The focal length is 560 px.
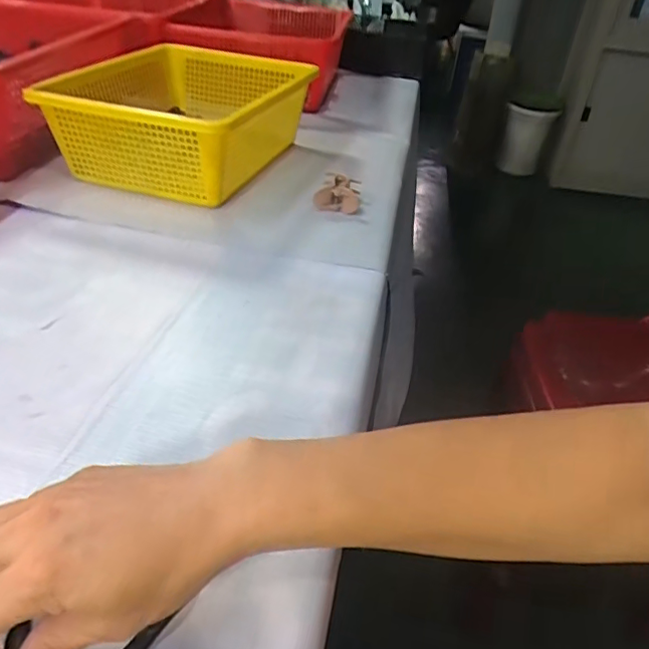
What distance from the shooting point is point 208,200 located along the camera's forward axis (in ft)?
1.982

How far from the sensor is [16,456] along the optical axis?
334mm

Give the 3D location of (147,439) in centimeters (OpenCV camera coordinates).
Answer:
(-11.1, 7.2, 34.9)

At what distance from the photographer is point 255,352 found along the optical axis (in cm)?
43.2

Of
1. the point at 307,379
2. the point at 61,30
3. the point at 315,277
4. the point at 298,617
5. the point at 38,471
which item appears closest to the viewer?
the point at 298,617

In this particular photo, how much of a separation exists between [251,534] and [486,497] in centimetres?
10.5

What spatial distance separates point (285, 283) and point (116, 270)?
6.01 inches

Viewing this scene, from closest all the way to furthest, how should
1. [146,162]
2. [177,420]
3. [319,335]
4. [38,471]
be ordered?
[38,471] → [177,420] → [319,335] → [146,162]

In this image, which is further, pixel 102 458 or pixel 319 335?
pixel 319 335

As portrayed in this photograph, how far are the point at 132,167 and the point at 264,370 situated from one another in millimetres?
325

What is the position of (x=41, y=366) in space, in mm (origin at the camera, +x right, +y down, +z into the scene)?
(-199, 29, 394)

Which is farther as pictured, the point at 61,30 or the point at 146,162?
the point at 61,30

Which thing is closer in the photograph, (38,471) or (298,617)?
(298,617)

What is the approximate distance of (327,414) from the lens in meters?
0.366

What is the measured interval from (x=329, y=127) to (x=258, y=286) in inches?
18.23

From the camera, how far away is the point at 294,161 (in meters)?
0.798

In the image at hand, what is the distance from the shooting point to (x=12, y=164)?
619 millimetres

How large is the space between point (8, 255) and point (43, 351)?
15.7 centimetres

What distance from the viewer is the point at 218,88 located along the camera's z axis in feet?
2.637

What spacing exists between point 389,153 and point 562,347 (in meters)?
0.414

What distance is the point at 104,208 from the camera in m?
0.593

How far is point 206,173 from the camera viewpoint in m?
0.580

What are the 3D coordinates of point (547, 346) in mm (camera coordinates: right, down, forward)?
(359, 35, 903)
